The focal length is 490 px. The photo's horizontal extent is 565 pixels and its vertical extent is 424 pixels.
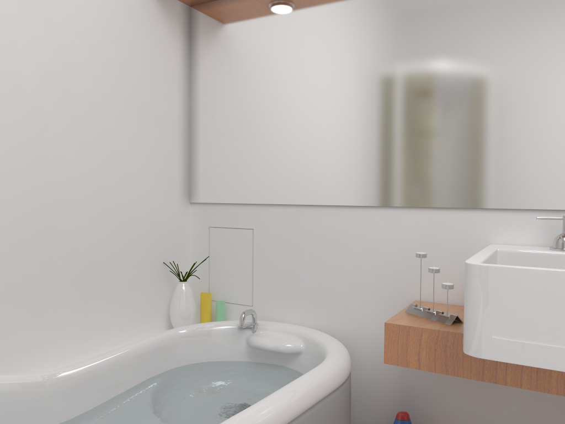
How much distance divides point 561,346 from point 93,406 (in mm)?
1277

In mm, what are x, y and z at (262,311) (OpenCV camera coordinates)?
(-83, 419, 2069)

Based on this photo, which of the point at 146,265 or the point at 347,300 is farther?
the point at 146,265

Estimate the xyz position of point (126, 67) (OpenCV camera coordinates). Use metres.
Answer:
(-0.60, -0.56, 1.90)

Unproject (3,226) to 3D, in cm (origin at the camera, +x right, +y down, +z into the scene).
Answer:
(-85, 4, 149)

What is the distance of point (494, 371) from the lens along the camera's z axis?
1294 mm

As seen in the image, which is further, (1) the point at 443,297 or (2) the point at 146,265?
(2) the point at 146,265

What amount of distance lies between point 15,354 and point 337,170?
4.13ft

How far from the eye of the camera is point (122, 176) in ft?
6.21

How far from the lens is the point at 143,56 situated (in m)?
1.97

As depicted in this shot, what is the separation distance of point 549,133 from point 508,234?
34cm

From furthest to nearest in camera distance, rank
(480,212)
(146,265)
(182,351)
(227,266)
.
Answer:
(227,266)
(146,265)
(182,351)
(480,212)

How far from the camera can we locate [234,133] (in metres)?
2.11

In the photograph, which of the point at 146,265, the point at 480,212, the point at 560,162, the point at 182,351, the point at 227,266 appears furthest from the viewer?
the point at 227,266

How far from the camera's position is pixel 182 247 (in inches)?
86.8

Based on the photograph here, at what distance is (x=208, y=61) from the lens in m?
2.17

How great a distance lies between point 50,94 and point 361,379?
4.92ft

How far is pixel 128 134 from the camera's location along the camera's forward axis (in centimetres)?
191

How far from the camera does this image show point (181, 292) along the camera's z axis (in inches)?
81.2

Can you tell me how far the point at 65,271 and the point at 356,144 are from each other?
44.6 inches

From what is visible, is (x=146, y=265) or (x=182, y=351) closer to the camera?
(x=182, y=351)

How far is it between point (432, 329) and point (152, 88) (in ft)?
4.68

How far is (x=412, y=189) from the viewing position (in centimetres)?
174
